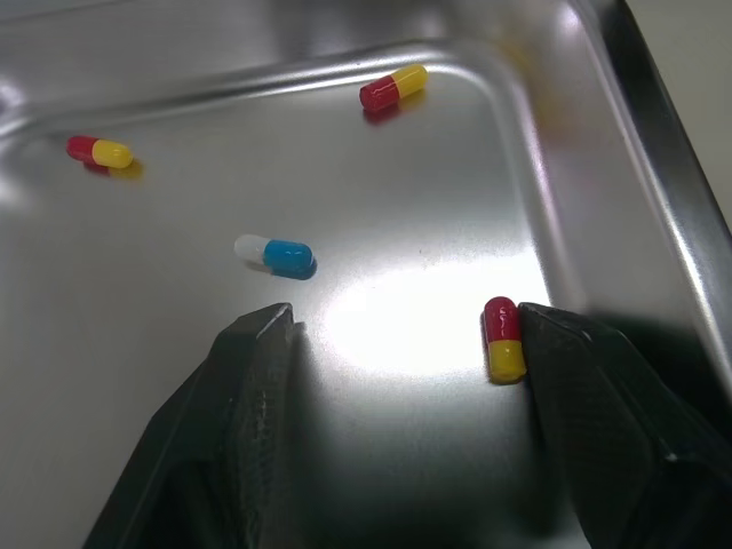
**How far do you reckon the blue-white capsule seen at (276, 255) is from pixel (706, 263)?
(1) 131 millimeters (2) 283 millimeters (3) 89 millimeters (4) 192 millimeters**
(3) 89 millimeters

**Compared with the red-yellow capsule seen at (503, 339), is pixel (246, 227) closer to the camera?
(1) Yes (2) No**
(2) No

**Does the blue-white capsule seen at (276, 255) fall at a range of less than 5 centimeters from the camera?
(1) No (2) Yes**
(1) No

